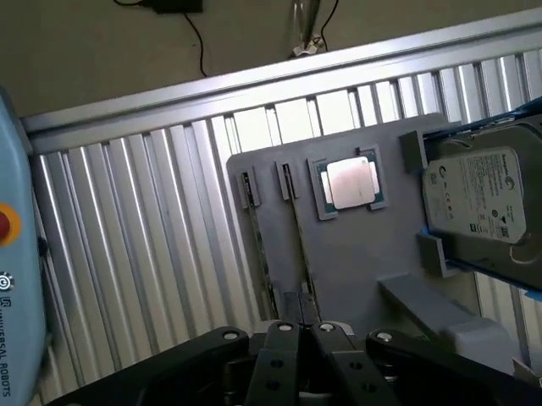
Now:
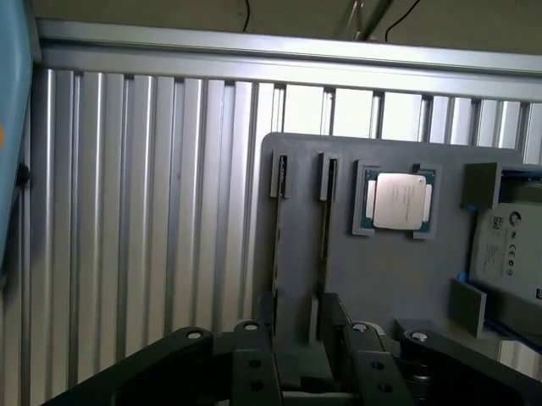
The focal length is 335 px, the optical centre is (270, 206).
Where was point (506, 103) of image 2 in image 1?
[419, 76]
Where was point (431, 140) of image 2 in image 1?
[366, 124]
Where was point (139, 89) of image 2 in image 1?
[116, 151]
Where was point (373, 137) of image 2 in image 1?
[317, 135]
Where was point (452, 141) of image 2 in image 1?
[384, 119]
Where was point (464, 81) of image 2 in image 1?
[378, 68]
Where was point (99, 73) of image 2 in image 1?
[81, 147]
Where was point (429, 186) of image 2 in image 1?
[372, 163]
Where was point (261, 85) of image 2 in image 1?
[212, 119]
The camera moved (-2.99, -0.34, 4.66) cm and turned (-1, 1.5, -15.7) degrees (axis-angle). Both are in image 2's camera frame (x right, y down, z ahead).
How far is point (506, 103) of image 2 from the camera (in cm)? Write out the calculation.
Match in image 1: (419, 76)
Lens distortion: small
With the camera's turn undone = (419, 76) rotated by (1, -1.5, 15.7) degrees = (440, 115)
Disparity in x = 440 − 506 = -66 px
Pixels from centre = 440 − 270 = 170 px
Depth = (focal length × move right − pixels from centre × move ahead) ÷ disparity = (335 × (-2.99) − 170 × 4.66) ÷ (-66) = (-1001.65 − 792.2) ÷ (-66) = -1793.85 ÷ (-66) = 27.2 cm
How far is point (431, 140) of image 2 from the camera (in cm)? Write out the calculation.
Match in image 1: (366, 124)
Lens distortion: small
With the camera's turn undone = (366, 124) rotated by (1, -1.5, 15.7) degrees = (376, 146)
Disparity in x = 376 − 431 = -55 px
Pixels from centre = 376 − 270 = 106 px
Depth = (focal length × move right − pixels from centre × move ahead) ÷ disparity = (335 × (-2.99) − 106 × 4.66) ÷ (-55) = (-1001.65 − 493.96) ÷ (-55) = -1495.61 ÷ (-55) = 27.2 cm
